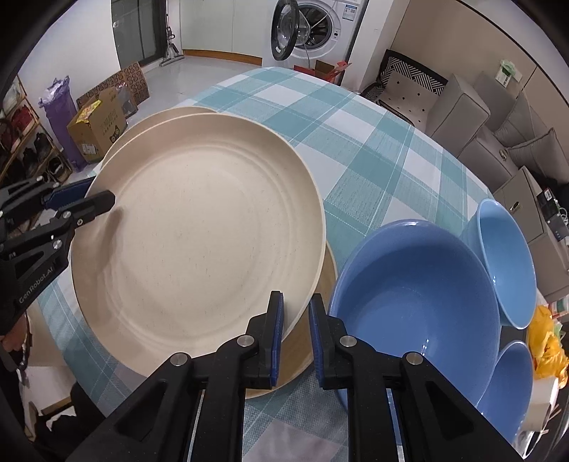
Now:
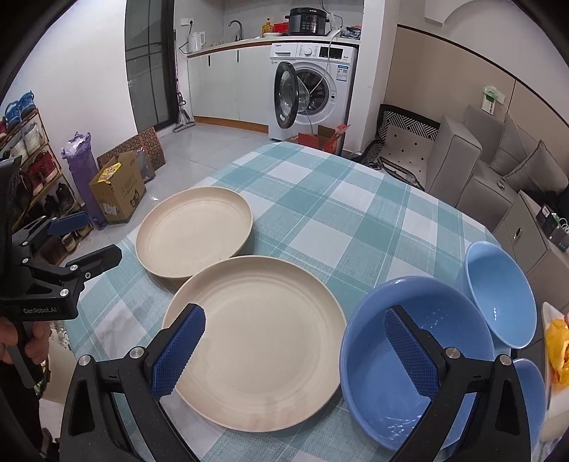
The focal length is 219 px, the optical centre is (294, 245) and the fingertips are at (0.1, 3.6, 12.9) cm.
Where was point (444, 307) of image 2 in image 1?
[452, 263]
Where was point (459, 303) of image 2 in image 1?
[468, 262]
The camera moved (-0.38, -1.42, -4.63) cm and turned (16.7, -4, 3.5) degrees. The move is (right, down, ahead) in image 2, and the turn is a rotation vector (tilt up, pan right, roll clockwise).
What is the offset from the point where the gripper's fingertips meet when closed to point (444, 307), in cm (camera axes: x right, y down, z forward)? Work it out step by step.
Same point in image 1: (452, 263)
Lens distortion: large, but it mostly cancels out here
Corrected for the turn = (452, 263) rotated by (-16.7, 4, -3.5) degrees = (491, 322)
Shift in x = 491 - 444 = 47 px
Pixels from centre = 491 - 294 = 197 px
Depth = (focal length * move right - pixels from centre * move ahead) / shift = (219 * (-0.38) - 197 * (-4.63)) / 47 = (-83.22 - (-912.11)) / 47 = 828.89 / 47 = 17.6 cm
Right of the camera: about 15.2 cm
Down from the camera: about 6.3 cm
Offset = (right, down, depth) - fingertips = (15.2, 6.3, 17.6) - (0.1, 3.6, 12.9) = (15.1, 2.7, 4.7) cm
Would the fingertips close on that exact spot? no
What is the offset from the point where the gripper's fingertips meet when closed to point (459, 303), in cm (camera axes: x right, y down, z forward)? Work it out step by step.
Same point in image 1: (468, 262)
Lens distortion: large, but it mostly cancels out here
Corrected for the turn = (468, 262) rotated by (-16.7, 4, -3.5) degrees = (510, 320)
Shift in x = 510 - 459 = 51 px
Pixels from centre = 510 - 294 = 216 px
Depth = (focal length * move right - pixels from centre * move ahead) / shift = (219 * (-0.38) - 216 * (-4.63)) / 51 = (-83.22 - (-1000.08)) / 51 = 916.86 / 51 = 18.0 cm
Right of the camera: about 17.8 cm
Down from the camera: about 6.3 cm
Offset = (right, down, depth) - fingertips = (17.8, 6.3, 18.0) - (0.1, 3.6, 12.9) = (17.7, 2.7, 5.1) cm
Would the fingertips close on that exact spot? no
